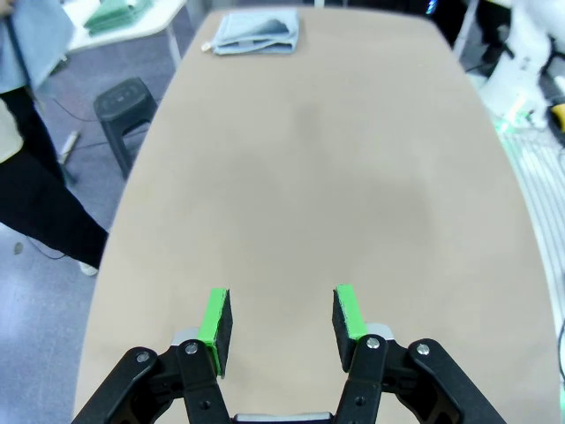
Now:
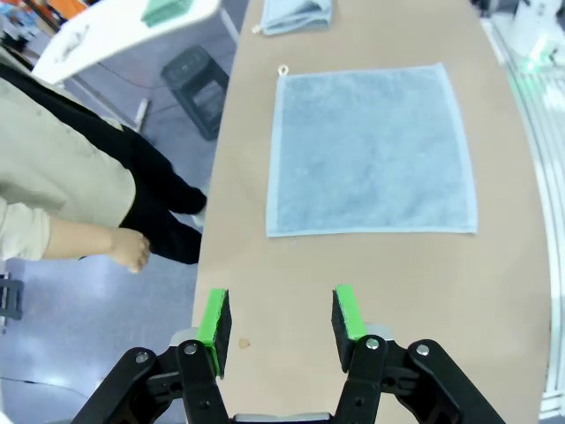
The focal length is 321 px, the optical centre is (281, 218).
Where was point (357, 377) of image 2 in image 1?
on the gripper
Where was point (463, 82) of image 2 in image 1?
[450, 129]
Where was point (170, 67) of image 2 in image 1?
[106, 97]
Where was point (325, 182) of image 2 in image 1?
[273, 236]
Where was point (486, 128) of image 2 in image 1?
[480, 182]
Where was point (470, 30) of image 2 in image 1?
[453, 77]
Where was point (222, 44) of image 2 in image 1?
[165, 87]
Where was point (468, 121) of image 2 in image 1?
[459, 172]
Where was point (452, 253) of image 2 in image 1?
[450, 340]
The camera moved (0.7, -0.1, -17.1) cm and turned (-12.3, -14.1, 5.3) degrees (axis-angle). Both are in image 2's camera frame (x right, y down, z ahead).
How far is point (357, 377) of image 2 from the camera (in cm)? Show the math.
Match in image 1: it moves with the camera, so can't triangulate
Estimated depth ≈ 8.5 cm
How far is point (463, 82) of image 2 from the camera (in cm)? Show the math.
Match in image 1: (450, 129)
Lens distortion: too large to triangulate
Estimated depth ≈ 51.1 cm
